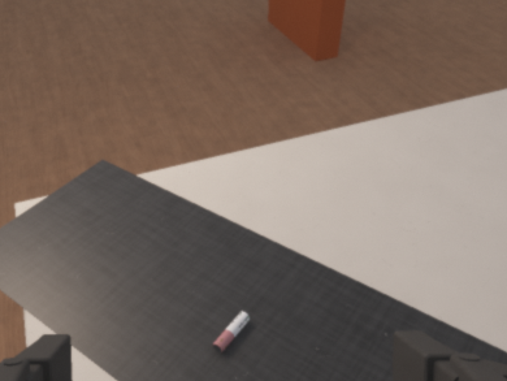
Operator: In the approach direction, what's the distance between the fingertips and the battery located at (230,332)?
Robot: Roughly 11.8 inches
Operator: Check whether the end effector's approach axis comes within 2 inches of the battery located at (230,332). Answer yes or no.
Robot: No
